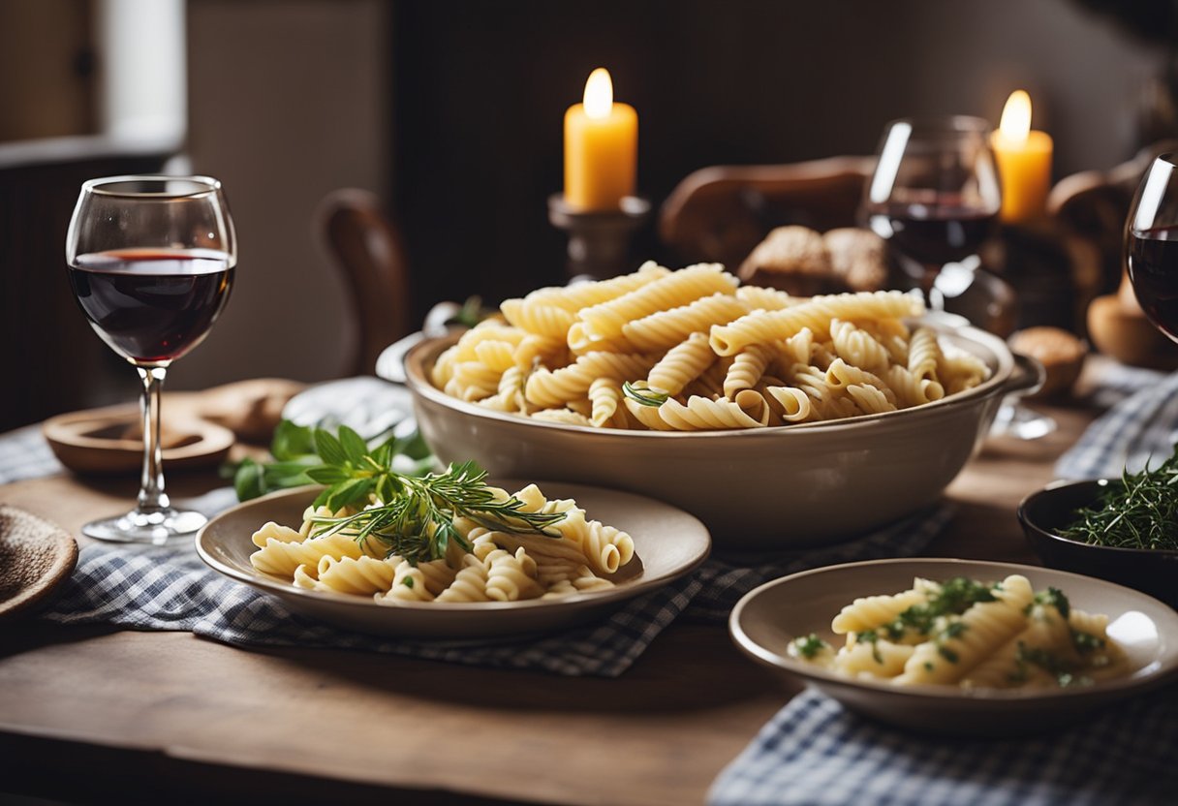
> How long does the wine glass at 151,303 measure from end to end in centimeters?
It's about 20 centimetres long.
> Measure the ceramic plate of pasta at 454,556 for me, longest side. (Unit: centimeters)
Looks like 25 centimetres.
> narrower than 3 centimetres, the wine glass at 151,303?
nope
